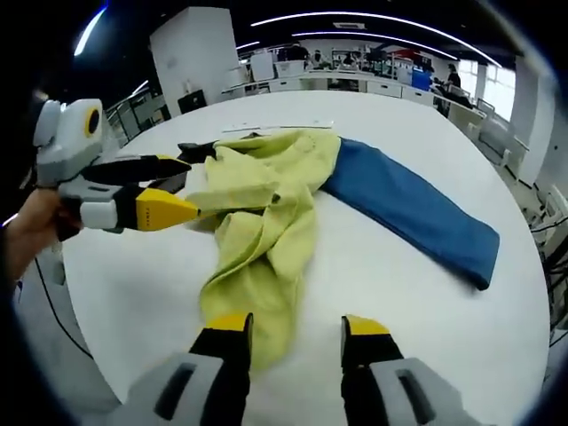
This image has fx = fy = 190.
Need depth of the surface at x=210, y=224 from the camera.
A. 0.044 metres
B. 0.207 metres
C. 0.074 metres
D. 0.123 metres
B

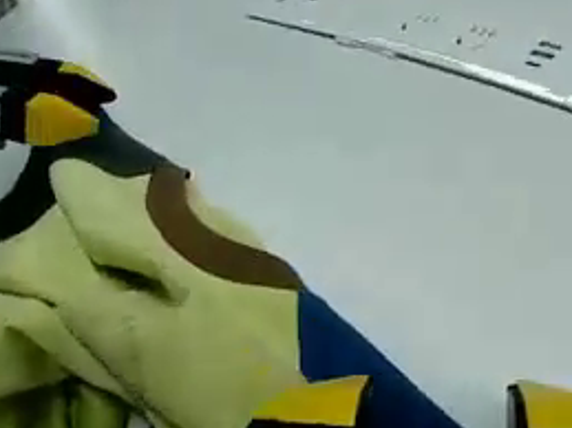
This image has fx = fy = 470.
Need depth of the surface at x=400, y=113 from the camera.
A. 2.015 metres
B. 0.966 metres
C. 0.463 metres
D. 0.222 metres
D

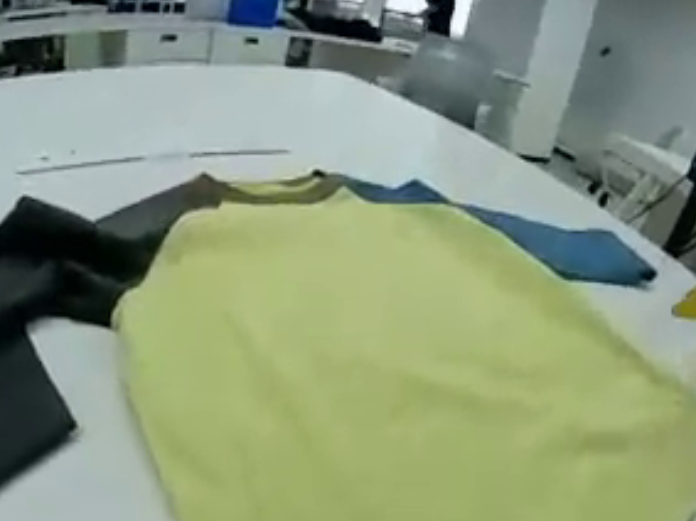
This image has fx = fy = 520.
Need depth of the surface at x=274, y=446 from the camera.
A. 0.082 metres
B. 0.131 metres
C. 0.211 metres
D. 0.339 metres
C

